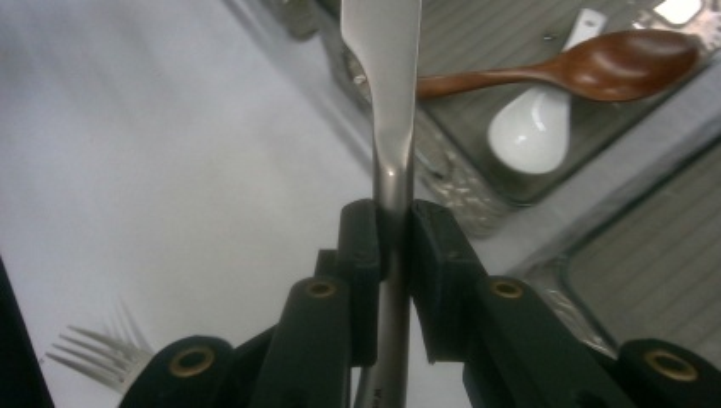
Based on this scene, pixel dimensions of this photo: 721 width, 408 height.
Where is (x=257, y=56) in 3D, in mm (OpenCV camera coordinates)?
(-73, -105, 262)

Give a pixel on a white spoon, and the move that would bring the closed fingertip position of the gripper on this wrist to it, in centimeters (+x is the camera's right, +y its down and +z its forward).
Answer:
(533, 135), offset (8.7, -4.5, 9.1)

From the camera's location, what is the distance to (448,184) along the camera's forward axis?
0.722 ft

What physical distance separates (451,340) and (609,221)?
0.18 metres

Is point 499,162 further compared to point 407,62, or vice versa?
point 499,162

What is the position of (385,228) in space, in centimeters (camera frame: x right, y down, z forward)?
(0.6, 0.6, 8.7)

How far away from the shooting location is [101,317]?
219mm

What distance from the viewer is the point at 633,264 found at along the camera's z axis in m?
0.20

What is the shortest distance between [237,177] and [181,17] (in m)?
0.14

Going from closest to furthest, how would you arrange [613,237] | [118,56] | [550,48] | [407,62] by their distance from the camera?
1. [407,62]
2. [613,237]
3. [550,48]
4. [118,56]

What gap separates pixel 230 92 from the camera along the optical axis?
0.838 feet

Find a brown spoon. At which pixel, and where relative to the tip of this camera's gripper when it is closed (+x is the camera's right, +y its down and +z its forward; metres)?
(577, 68), offset (0.111, -0.081, 0.089)

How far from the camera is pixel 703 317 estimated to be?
0.19m

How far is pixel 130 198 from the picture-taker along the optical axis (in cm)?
23.9

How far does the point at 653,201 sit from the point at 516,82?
0.10 meters

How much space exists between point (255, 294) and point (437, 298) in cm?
16.8

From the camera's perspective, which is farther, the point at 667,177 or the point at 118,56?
the point at 118,56

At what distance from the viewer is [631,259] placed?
0.20 meters

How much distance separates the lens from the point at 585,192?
0.21 metres
